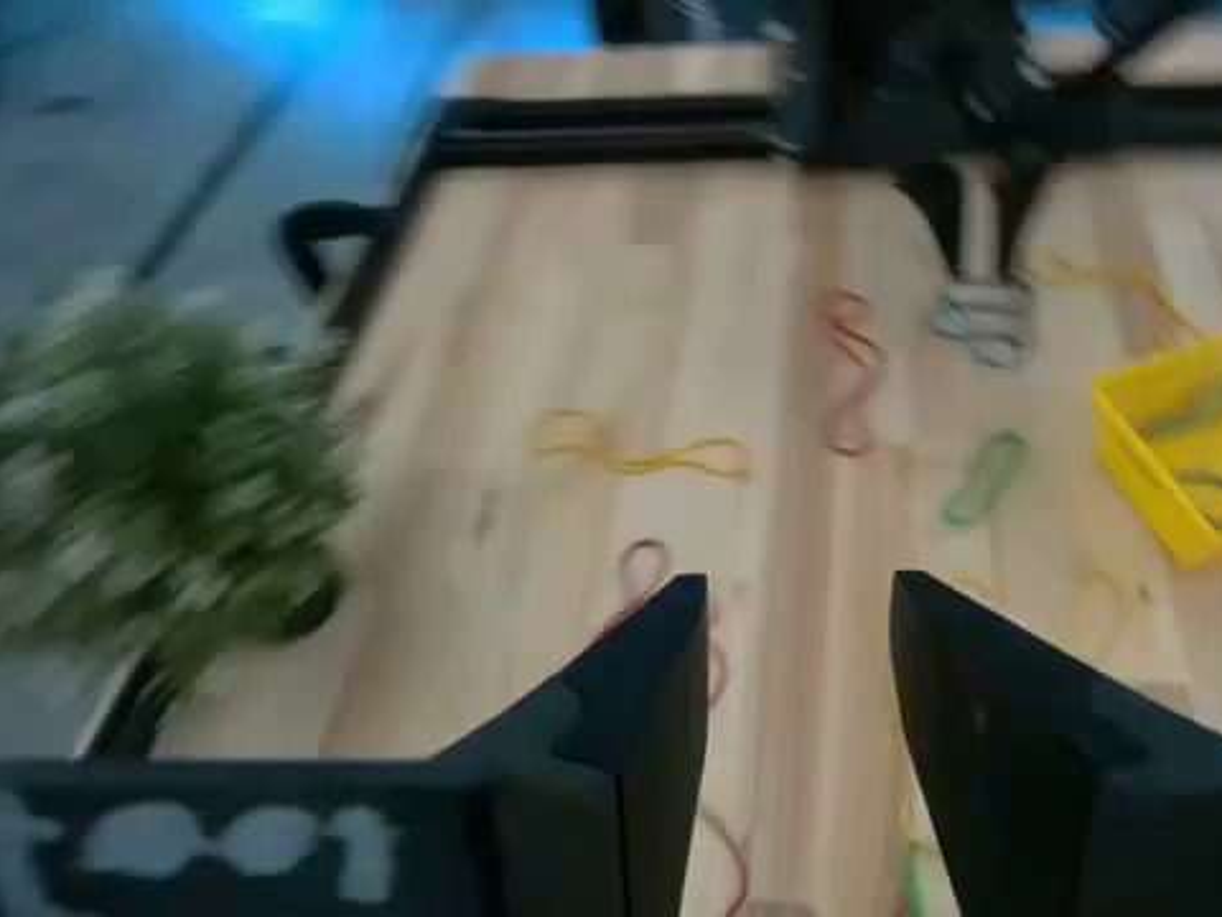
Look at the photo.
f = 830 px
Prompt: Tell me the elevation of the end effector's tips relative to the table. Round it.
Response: 12 inches.

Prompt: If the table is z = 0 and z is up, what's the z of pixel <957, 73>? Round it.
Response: 6 inches.

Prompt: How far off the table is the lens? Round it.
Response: 16 inches.

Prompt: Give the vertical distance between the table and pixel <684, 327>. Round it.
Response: 0 inches.

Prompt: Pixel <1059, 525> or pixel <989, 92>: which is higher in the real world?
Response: Pixel <989, 92>.

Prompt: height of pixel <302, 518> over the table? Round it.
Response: 5 inches.

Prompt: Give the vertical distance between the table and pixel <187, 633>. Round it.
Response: 5 inches.

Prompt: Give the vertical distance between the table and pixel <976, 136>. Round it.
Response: 5 inches.

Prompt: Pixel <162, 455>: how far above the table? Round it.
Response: 7 inches.

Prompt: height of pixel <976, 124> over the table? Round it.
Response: 5 inches.

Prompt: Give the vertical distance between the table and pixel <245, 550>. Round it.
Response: 5 inches.

